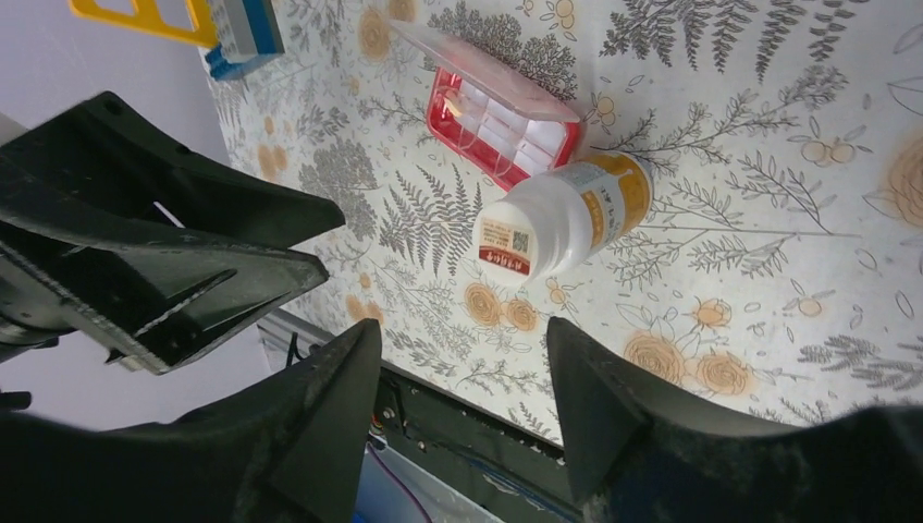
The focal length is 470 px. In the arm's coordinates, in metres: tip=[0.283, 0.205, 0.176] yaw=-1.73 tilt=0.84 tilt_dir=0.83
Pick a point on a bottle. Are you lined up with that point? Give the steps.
Bottle: at (568, 209)
Where the gripper would land, going straight down: (675, 201)
Error right in the image ≈ -0.018 m
Error up in the image ≈ 0.011 m
Image right, in the arm's axes = (cos(yaw), sin(yaw)) = (cos(-1.73), sin(-1.73)) = (-0.159, -0.987)
Image up, in the arm's axes = (-sin(yaw), cos(yaw)) = (0.987, -0.159)
Move = error right · image right + error up · image up = -0.018 · (-0.159, -0.987) + 0.011 · (0.987, -0.159) = (0.014, 0.016) m
New position = tip + move = (0.283, 0.205) + (0.014, 0.016) = (0.297, 0.221) m
Length of the move = √(0.014² + 0.016²) = 0.021 m
Lined up (within 0.02 m)? 0.021 ≥ 0.02, so no
